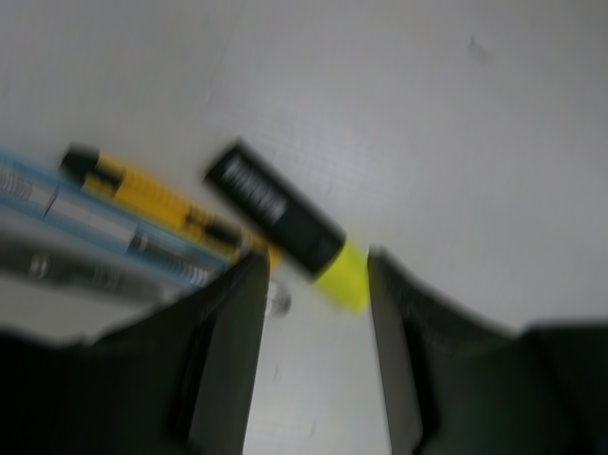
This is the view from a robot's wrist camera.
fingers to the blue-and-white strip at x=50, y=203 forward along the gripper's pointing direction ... 0.8 inches
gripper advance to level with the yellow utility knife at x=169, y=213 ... 1.2 inches
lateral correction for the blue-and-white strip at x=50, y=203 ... left: 4.1 inches
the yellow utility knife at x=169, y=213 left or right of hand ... left
